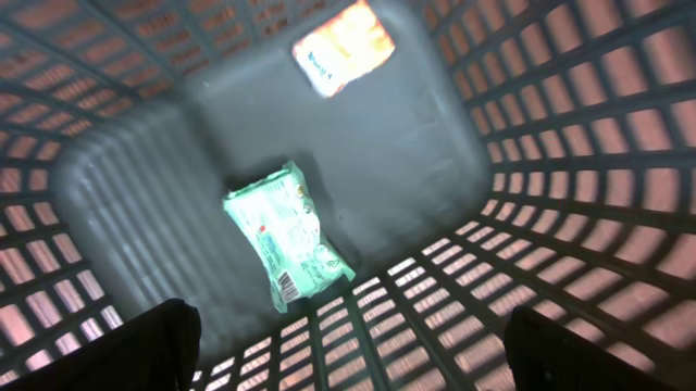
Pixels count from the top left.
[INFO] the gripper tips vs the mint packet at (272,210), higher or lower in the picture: Lower.
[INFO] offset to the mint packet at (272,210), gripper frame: 62 mm left, 65 mm down and 183 mm forward.
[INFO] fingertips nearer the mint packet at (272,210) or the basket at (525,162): The mint packet.
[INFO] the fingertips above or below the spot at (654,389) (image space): Above.
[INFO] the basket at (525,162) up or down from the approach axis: Down.
